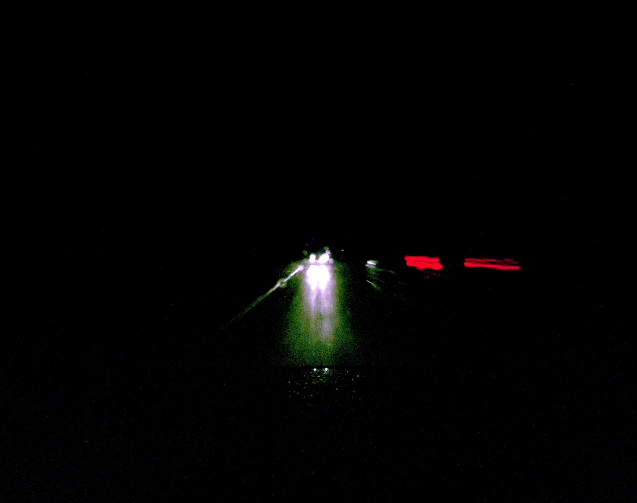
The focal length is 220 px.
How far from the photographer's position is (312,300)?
790cm

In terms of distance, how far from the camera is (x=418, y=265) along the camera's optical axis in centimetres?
555

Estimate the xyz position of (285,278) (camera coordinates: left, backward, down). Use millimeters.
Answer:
(2105, -13596, 1467)

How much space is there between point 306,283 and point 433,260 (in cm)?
836

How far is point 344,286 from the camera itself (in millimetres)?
10644

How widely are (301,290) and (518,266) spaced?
755 centimetres

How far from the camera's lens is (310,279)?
1408cm

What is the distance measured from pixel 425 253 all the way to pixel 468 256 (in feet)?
4.02

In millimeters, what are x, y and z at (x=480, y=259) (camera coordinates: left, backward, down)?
(-2876, -4006, 103)

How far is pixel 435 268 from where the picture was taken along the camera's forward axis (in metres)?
4.74

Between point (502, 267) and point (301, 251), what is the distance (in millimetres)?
73285

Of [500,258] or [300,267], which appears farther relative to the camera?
[300,267]

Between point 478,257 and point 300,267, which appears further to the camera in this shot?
point 300,267

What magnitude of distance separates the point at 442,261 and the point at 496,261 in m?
0.87

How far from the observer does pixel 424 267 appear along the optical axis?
5.25 m

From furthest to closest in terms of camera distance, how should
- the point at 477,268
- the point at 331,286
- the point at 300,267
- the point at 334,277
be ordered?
the point at 300,267, the point at 334,277, the point at 331,286, the point at 477,268

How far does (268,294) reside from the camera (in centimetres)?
893

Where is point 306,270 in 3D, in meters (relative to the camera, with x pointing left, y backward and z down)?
(1.25, -21.48, 1.58)

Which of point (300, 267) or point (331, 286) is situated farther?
point (300, 267)

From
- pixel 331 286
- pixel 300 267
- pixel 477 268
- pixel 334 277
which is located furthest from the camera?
pixel 300 267

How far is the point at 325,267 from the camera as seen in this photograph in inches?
1017

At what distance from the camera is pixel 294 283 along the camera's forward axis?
12.3 metres

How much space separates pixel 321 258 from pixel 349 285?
2081 cm
